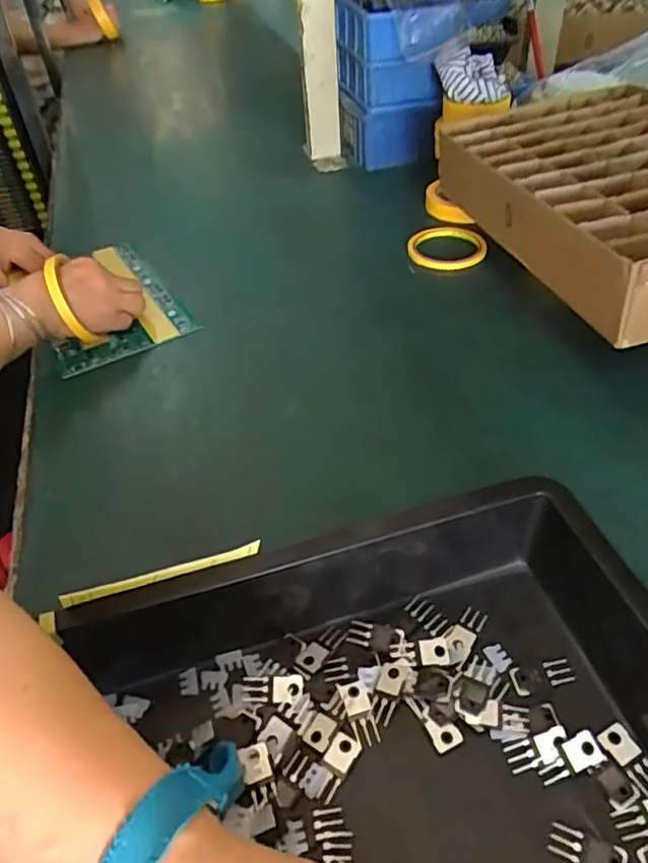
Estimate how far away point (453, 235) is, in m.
0.734
